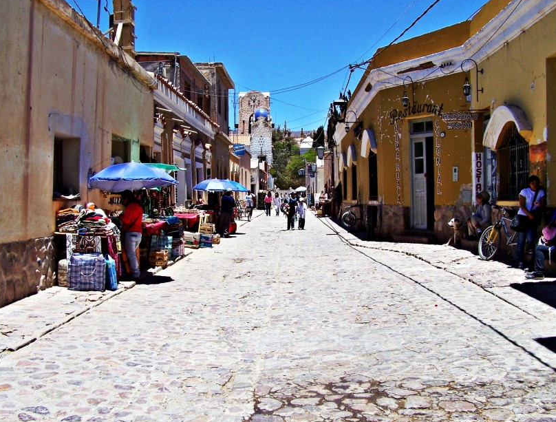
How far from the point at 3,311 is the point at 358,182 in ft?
56.6

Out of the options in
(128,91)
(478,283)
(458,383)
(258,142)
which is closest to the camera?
(458,383)

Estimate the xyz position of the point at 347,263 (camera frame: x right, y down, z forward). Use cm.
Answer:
(151, 114, 1246)

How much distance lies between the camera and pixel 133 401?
13.9 ft

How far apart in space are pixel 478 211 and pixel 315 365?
8367 mm

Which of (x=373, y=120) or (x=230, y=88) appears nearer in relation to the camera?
(x=373, y=120)

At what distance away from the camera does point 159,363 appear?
5.20m

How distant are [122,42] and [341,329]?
1171 cm

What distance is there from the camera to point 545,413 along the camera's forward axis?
12.6 feet

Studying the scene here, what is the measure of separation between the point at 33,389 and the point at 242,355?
1.90 metres

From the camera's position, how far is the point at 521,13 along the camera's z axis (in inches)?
402

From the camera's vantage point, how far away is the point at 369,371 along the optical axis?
16.0ft

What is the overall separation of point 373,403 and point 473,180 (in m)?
10.6

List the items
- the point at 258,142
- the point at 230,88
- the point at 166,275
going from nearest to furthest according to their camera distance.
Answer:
the point at 166,275 < the point at 230,88 < the point at 258,142

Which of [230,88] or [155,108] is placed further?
[230,88]

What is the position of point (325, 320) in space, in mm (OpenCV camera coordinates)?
(566, 1316, 6873)

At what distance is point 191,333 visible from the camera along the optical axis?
637 cm

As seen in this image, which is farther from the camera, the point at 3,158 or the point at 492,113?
the point at 492,113

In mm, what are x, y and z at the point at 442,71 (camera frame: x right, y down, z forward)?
(4297, -3643, 14949)

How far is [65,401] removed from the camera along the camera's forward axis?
421cm

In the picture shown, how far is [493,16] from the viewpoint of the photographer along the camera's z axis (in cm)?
1202

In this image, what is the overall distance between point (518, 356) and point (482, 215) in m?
7.52

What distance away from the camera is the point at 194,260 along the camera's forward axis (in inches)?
544
